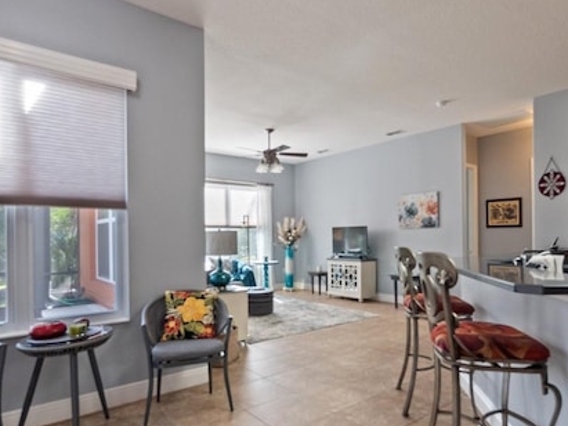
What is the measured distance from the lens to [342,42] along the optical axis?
337 centimetres

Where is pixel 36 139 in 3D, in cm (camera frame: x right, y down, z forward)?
(-157, -46, 260)

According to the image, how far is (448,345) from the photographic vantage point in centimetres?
156

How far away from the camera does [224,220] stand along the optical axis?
8.01 m

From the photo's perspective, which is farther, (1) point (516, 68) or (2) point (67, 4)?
(1) point (516, 68)

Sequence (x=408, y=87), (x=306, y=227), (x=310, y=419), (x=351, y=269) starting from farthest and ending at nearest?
(x=306, y=227)
(x=351, y=269)
(x=408, y=87)
(x=310, y=419)

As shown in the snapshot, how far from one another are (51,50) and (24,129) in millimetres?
551

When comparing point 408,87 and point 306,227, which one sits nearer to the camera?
point 408,87

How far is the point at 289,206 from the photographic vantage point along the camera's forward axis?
889cm

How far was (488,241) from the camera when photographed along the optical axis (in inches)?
245

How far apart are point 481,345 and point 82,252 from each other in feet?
8.95

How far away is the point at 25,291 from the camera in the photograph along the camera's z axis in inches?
102

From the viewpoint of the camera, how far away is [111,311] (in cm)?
287

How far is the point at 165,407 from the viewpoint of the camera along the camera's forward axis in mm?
2698

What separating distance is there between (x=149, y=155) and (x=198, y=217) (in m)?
0.60

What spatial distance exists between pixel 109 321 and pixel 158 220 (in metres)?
0.81

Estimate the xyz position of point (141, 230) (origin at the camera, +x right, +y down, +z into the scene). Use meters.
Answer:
(-1.06, 0.15, 2.94)

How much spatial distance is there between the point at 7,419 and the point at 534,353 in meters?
3.00

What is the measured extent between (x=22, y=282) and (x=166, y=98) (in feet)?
5.41

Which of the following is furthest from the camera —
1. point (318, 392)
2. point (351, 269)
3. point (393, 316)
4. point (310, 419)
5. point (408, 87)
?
point (351, 269)

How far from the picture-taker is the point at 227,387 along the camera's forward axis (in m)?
2.57

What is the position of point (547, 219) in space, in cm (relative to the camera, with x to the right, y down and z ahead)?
(329, 8, 424)
